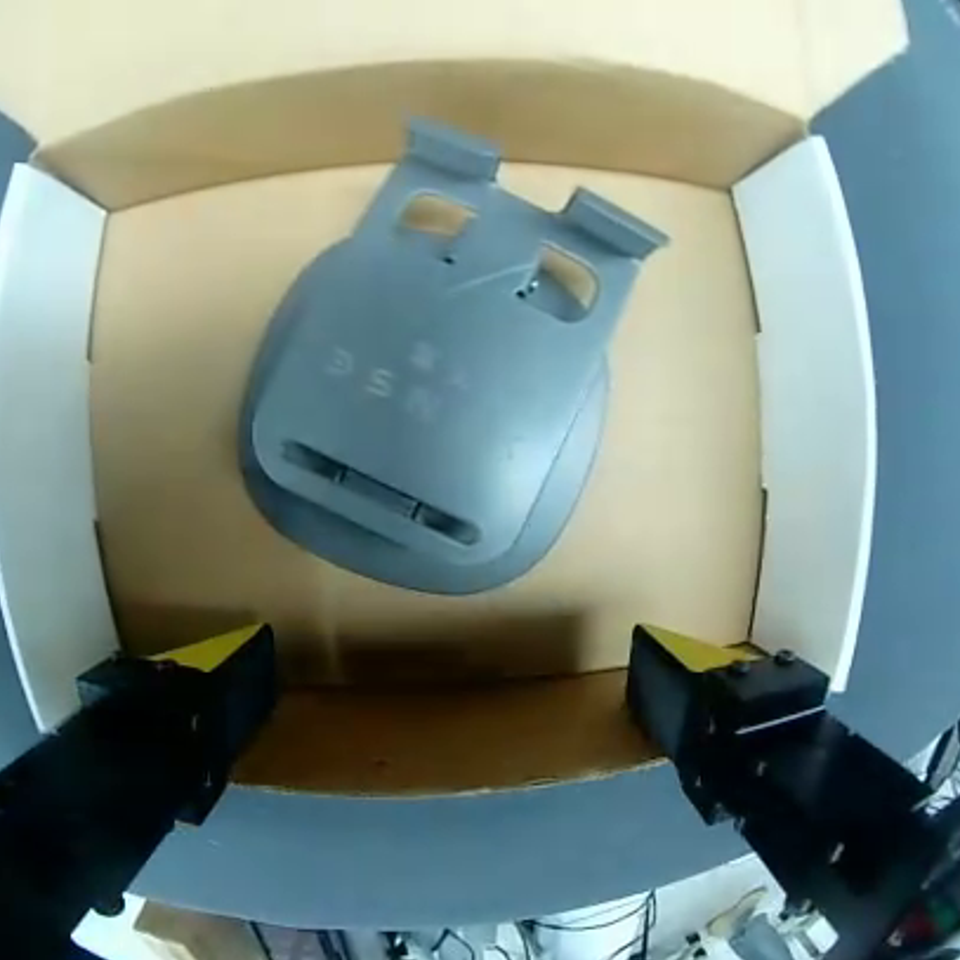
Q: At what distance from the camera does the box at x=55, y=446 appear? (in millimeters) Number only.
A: 97
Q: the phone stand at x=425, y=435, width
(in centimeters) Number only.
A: 8
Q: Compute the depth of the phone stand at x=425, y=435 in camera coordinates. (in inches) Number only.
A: 4
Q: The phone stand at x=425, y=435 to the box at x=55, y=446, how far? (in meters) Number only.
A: 0.10
